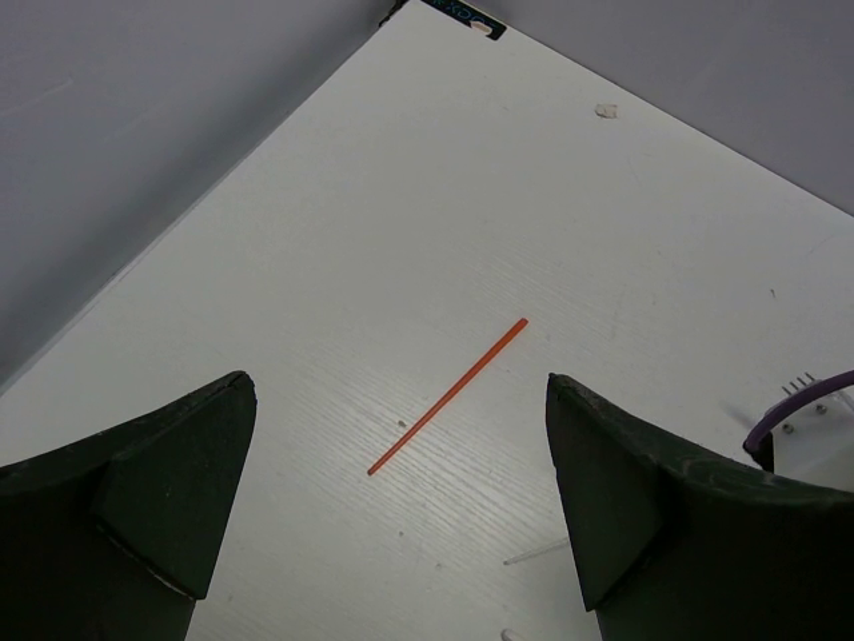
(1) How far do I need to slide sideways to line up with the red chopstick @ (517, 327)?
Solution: Right 91 millimetres
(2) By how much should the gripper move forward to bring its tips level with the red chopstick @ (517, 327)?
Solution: ~208 millimetres
